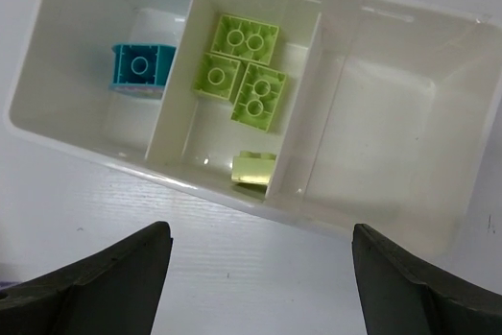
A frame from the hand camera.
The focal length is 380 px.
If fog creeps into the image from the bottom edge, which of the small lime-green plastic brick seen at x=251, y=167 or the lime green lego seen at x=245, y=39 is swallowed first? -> The small lime-green plastic brick.
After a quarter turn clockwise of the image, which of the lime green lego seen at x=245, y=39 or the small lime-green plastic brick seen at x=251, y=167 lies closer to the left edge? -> The small lime-green plastic brick.
